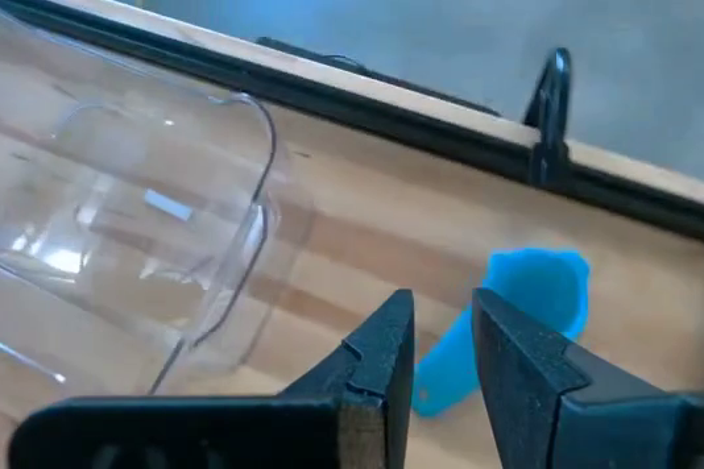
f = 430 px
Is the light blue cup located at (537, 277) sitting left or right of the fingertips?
Right, as far as I can tell.
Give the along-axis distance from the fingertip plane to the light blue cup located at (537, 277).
About 13.7 cm.
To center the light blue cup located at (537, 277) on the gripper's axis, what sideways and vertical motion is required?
It's 6.8 cm to the right and 6.0 cm down.
